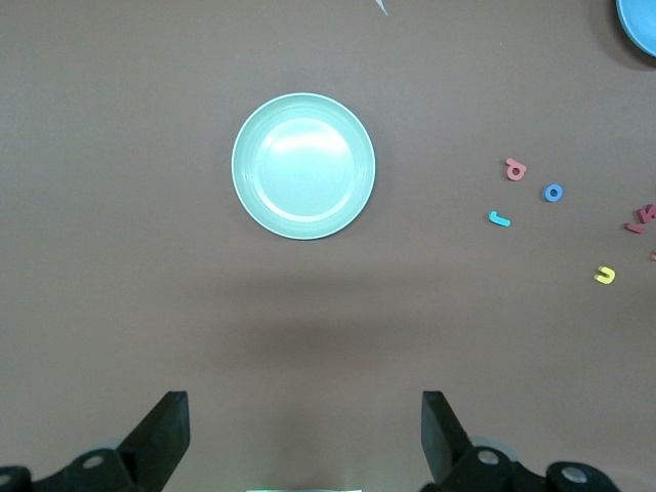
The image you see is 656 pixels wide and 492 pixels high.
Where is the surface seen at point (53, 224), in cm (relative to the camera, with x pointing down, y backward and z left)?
(-3.7, -57.7, 40.6)

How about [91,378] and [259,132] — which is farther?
[91,378]

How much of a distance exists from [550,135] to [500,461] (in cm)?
57.9

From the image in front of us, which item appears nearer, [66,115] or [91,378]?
[66,115]

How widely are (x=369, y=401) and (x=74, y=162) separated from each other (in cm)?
56.5

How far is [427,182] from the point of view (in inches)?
22.60

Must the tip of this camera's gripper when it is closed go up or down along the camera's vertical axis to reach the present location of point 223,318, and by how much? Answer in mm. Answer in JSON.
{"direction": "down", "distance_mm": 41}

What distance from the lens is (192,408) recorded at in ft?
2.052

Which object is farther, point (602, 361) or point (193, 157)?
point (602, 361)

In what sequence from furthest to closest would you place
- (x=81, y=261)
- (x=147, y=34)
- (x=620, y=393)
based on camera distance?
(x=620, y=393), (x=81, y=261), (x=147, y=34)

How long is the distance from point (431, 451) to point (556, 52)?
605mm

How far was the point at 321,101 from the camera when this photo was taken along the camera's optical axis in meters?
0.536

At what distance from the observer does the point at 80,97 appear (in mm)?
549

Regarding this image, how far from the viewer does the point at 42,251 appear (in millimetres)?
583

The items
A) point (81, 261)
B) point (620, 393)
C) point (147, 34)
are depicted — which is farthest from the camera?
point (620, 393)

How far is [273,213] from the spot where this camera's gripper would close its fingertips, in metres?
0.424

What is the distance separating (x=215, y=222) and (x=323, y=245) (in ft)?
0.526

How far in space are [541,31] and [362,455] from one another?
27.01 inches

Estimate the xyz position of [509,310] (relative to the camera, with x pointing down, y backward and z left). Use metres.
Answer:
(0.091, -0.605, -0.273)

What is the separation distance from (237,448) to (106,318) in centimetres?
29.1

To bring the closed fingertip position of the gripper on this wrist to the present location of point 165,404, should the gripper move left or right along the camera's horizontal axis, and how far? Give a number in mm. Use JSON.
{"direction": "left", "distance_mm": 47}

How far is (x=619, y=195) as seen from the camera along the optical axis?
579mm

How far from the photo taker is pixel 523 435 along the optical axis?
2.097 ft

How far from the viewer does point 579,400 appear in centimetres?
63.0

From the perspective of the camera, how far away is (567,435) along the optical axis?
0.640 meters

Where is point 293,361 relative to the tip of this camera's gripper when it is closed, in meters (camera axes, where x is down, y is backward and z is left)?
(0.109, -0.450, 0.048)

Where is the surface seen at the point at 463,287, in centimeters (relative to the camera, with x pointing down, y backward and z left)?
(5.6, -59.9, -20.0)
